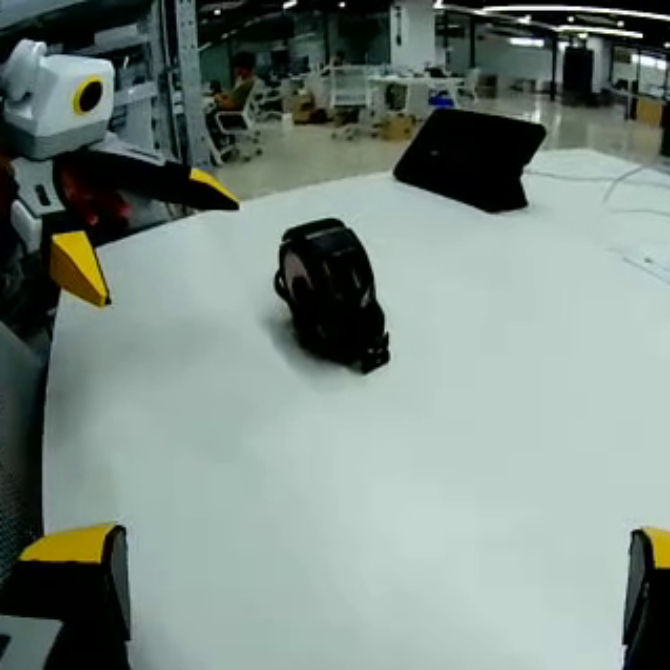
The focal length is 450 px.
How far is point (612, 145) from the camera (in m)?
3.876
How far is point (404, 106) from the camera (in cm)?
456.2
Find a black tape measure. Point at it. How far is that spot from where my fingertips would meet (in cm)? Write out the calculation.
Where the fingertips would meet: at (392, 518), depth: about 12.5 cm
Black tape measure: at (324, 278), depth: about 28.6 cm
Forward = object depth - fingertip depth = 28.6 - 12.5 = 16.1 cm
Right of the fingertips: about -3.9 cm
Down from the fingertips: about -8.6 cm
Distance = sqrt(forward^2 + right^2 + down^2) = sqrt(16.1^2 + (-3.9)^2 + (-8.6)^2) = 18.7 cm
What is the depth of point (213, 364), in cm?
31.5
